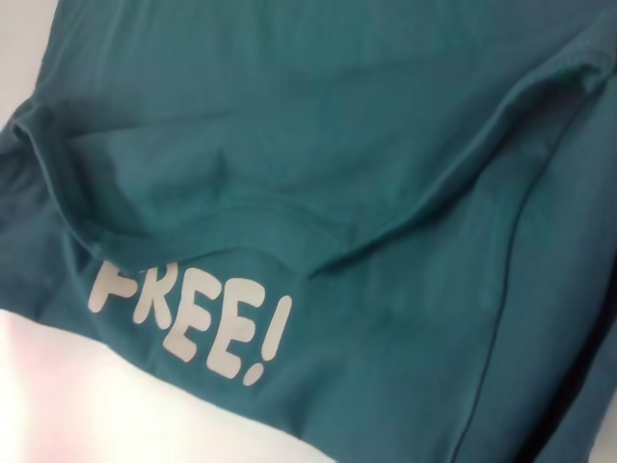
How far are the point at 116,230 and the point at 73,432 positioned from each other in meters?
0.15

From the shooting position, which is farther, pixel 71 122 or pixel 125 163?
pixel 71 122

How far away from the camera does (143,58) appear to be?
43.6 cm

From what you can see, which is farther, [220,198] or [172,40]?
[172,40]

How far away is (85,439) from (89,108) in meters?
0.25

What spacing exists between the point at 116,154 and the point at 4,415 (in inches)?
9.87

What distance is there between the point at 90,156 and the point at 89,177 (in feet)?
0.05

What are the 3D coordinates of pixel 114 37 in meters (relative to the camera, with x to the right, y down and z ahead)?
(-0.158, -0.156, 0.466)

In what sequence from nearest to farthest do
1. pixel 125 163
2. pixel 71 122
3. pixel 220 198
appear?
pixel 220 198 → pixel 125 163 → pixel 71 122

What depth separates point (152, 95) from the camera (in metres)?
0.42

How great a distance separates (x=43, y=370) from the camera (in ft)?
1.51

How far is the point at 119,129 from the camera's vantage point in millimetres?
439

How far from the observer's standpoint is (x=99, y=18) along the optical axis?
0.48 m

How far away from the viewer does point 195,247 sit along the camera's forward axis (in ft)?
1.19

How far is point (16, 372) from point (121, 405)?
0.15 meters

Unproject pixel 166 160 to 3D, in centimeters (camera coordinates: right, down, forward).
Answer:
(-9.5, -4.7, 37.5)

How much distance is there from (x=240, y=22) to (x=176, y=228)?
136mm

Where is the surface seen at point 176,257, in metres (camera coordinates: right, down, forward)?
(-0.087, 0.015, 0.372)

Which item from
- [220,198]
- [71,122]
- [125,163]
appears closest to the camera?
[220,198]

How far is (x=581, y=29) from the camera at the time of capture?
0.24 m

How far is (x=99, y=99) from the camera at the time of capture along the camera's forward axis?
18.31 inches

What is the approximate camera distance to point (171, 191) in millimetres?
374

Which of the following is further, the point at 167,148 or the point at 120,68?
the point at 120,68
